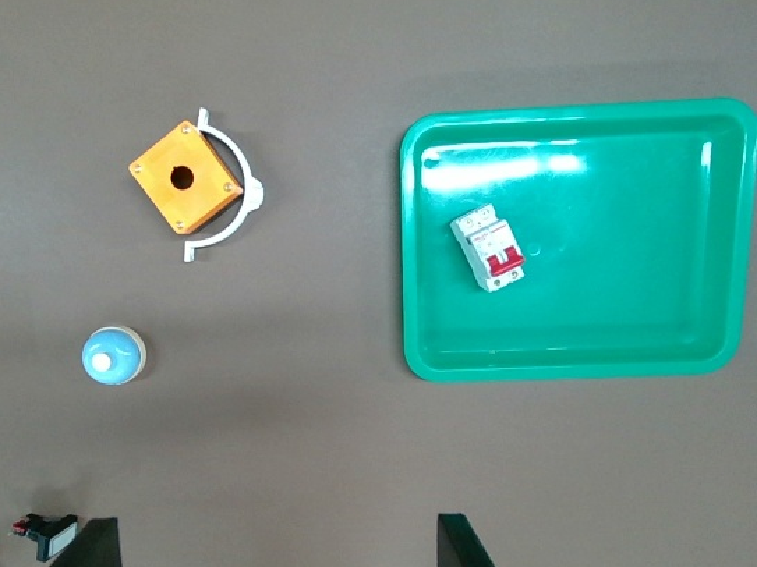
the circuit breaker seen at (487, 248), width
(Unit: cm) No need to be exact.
About 5 cm across.
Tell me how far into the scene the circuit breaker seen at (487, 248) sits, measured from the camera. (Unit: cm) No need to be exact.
Maybe 49 cm.
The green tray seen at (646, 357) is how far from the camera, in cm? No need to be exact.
Close to 54 cm.
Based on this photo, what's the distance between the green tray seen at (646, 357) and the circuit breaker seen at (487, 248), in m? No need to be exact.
It's about 0.22 m.
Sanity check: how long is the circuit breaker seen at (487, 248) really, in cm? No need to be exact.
Around 8 cm, longest side.
